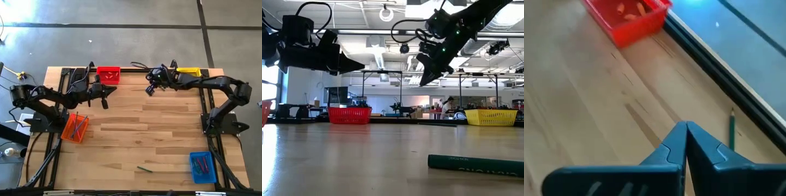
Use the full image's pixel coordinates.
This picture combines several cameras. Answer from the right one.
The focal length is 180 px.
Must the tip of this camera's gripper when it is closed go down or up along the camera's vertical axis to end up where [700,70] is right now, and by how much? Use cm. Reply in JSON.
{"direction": "up", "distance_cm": 6.5}

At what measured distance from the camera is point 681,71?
0.953 feet

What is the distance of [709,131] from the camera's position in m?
0.246

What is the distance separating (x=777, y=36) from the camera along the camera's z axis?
1128 mm

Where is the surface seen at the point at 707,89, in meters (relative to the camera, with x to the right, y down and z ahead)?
(0.085, -0.014, 0.277)

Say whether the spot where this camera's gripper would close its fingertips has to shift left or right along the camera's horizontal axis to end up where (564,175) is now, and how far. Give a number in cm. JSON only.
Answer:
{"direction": "left", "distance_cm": 3.9}

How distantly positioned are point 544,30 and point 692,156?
347 mm

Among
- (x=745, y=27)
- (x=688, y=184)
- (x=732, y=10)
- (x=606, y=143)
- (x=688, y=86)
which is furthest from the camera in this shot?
(x=732, y=10)

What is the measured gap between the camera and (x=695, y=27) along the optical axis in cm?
110.5

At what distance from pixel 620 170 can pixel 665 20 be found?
12.52 inches

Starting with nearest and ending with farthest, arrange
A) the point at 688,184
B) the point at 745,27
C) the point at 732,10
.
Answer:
the point at 688,184
the point at 745,27
the point at 732,10

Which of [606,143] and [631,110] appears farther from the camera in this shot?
[631,110]

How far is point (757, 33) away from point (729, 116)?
1144mm

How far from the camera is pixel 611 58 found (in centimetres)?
29.8

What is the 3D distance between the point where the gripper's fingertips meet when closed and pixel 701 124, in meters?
0.152

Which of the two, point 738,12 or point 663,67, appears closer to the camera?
point 663,67

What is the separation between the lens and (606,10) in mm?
344

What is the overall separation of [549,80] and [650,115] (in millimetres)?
161

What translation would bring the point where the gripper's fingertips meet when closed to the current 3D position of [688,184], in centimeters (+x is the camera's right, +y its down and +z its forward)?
(2.1, 8.9, 10.9)

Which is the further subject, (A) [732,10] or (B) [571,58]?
(A) [732,10]

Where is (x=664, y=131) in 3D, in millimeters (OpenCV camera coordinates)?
(14, 46, 246)

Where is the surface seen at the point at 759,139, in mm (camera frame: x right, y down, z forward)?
(151, 60, 242)

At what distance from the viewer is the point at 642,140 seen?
0.786ft

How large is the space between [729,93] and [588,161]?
224 millimetres

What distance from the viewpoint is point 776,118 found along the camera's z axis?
24.5 cm

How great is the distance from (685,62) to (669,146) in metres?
0.246

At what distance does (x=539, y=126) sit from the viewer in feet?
0.805
